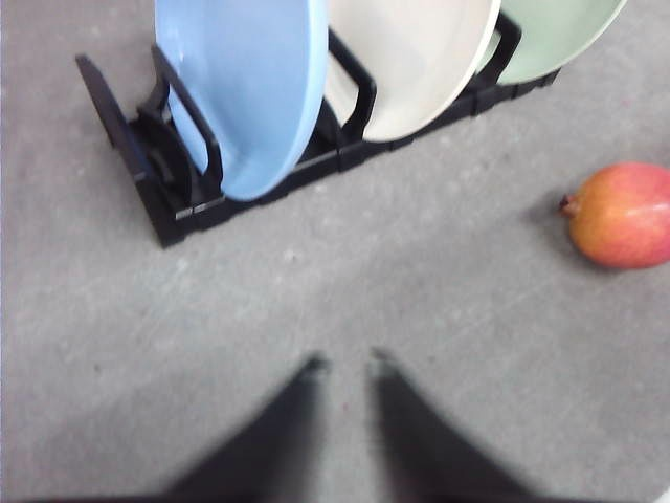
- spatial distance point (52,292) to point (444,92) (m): 0.306
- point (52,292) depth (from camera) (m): 0.325
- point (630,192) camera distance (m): 0.334
